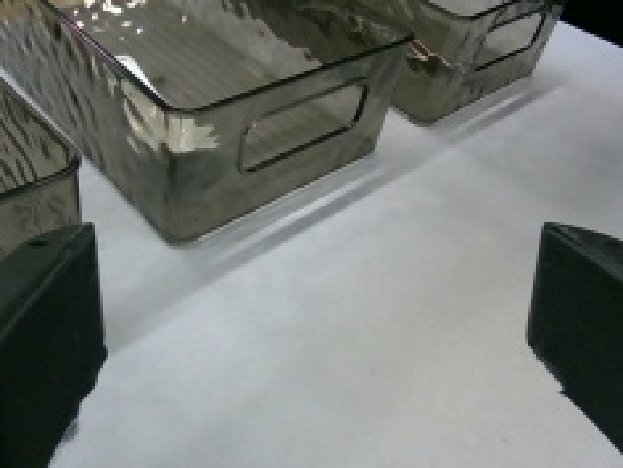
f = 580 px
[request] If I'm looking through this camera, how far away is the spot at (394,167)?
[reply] 34.6 centimetres.
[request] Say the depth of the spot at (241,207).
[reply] 28.4 centimetres.
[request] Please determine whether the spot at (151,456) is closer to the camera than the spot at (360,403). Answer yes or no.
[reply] Yes.
